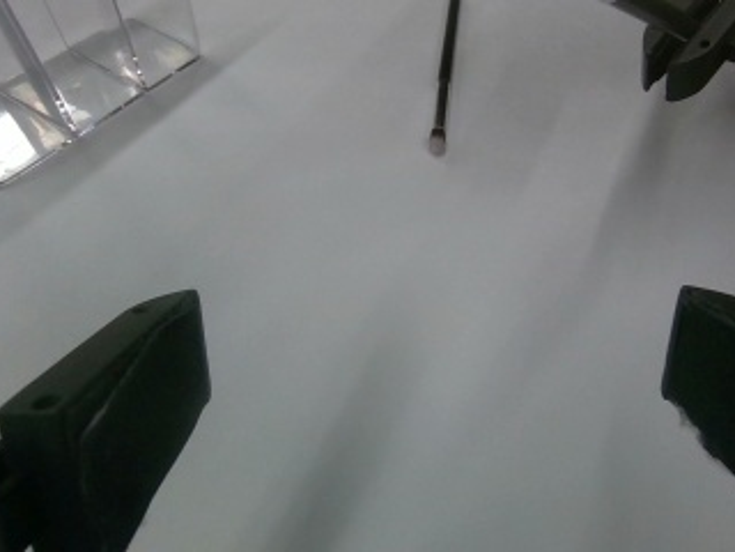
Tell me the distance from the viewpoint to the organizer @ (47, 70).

The organizer @ (47, 70) has a depth from the camera of 206mm.

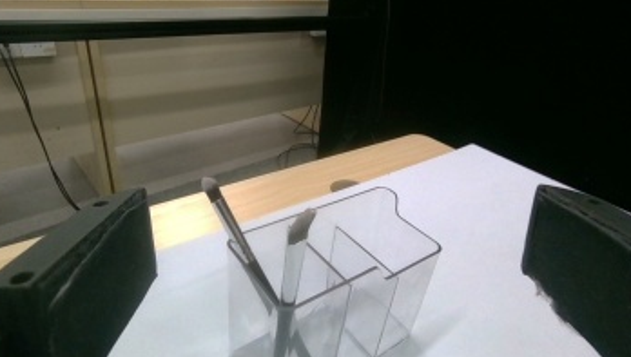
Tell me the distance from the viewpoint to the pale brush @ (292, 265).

The pale brush @ (292, 265) has a depth from the camera of 165mm.

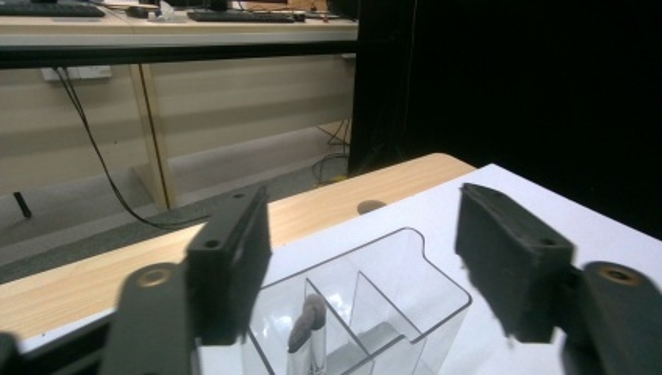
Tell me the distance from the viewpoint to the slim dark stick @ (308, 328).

The slim dark stick @ (308, 328) has a depth from the camera of 102mm.

